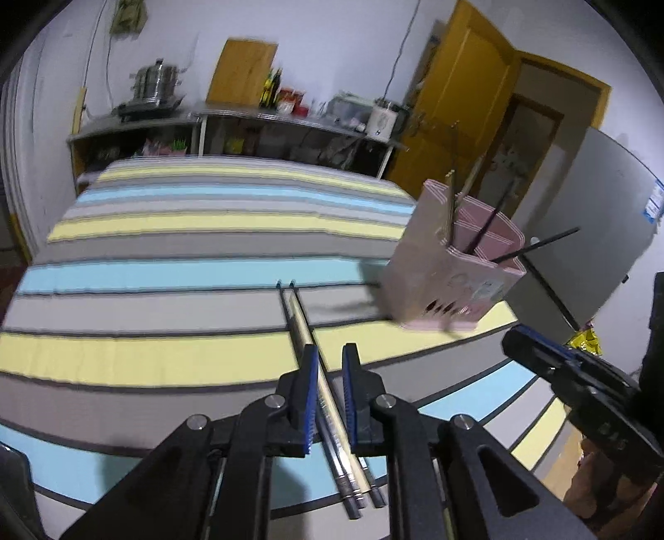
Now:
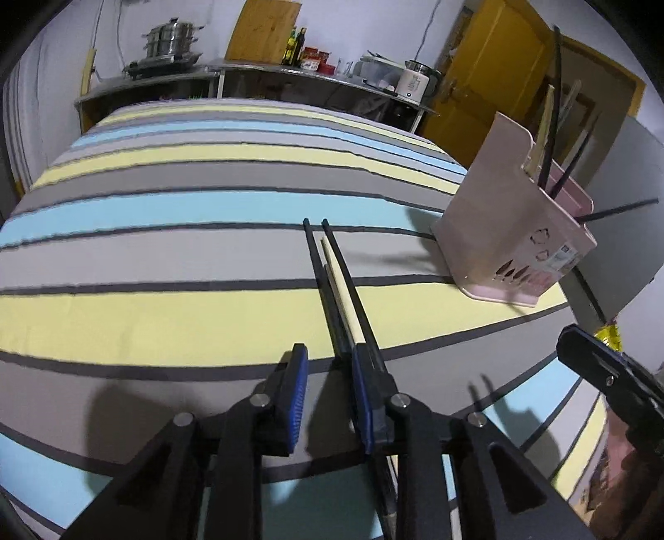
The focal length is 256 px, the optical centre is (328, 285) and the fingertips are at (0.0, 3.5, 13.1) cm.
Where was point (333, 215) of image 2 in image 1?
[299, 276]
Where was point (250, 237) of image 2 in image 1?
[239, 298]
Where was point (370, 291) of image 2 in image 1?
[324, 332]
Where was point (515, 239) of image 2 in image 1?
[437, 283]
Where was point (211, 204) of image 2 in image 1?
[210, 271]
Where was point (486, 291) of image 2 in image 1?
[421, 324]
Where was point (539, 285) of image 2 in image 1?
[473, 313]
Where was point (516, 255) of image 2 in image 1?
[440, 295]
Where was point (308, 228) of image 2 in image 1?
[280, 288]
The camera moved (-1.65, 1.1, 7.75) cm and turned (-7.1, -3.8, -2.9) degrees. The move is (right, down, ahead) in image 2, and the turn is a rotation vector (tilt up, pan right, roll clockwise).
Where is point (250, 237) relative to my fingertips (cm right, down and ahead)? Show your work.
Same point in image 1: (239, 298)
Lens distortion: too large to triangulate
Estimated depth ~ 16.7 cm
Right of the camera ~ -5.3 cm
Down from the camera ~ -3.2 cm
From the fingertips = (right, down, depth) - fingertips = (-5.3, -3.2, 16.7) - (0.0, 3.5, 13.1) = (-5.3, -6.7, 3.6) cm
Would the fingertips close on that exact spot? no
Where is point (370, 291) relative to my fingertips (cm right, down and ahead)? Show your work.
Same point in image 1: (324, 332)
Lens distortion: small
With the camera's turn undone = (324, 332) rotated by (7.1, 3.8, 2.9) degrees = (339, 300)
Disparity in x = 339 - 370 = -31 px
Pixels from centre = 339 - 328 = 11 px
Depth = (focal length * move right - pixels from centre * move ahead) / disparity = (256 * (-1.65) - 11 * 7.75) / (-31) = (-422.4 - 85.25) / (-31) = -507.65 / (-31) = 16.4 cm
Right of the camera = (x - centre x) * depth / focal length = (370 - 328) * 16.4 / 256 = 2.7 cm
Down from the camera = (y - centre y) * depth / focal length = (291 - 285) * 16.4 / 256 = 0.4 cm
From the fingertips = (right, down, depth) - fingertips = (2.7, 0.4, 16.4) - (0.0, 3.5, 13.1) = (2.7, -3.1, 3.3) cm
Would the fingertips close on that exact spot? no
